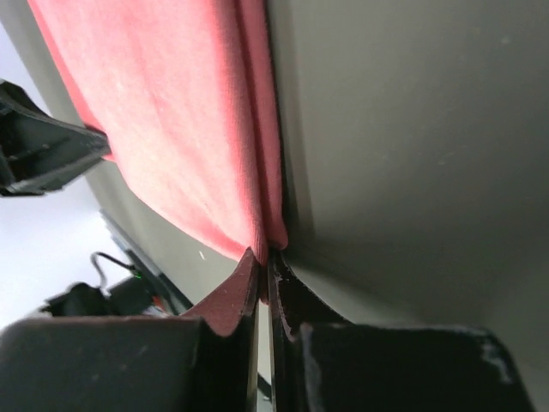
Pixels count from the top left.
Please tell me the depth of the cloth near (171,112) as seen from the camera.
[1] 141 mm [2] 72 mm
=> [1] 141 mm
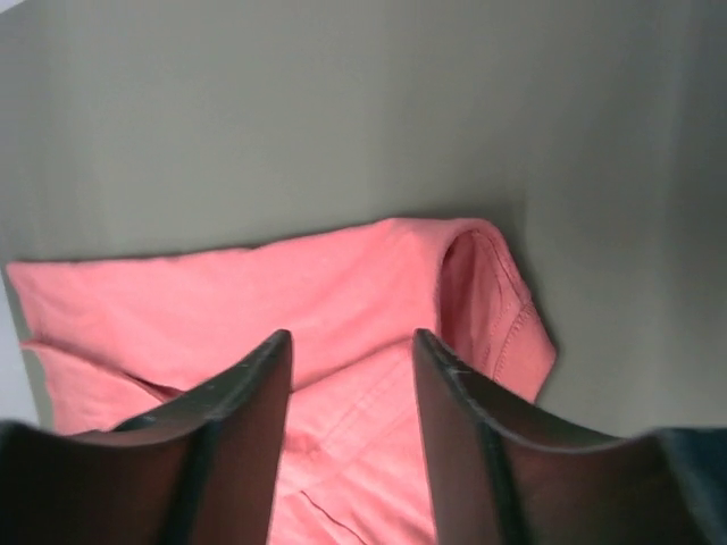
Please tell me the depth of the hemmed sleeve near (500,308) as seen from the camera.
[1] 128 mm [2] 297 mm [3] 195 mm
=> [3] 195 mm
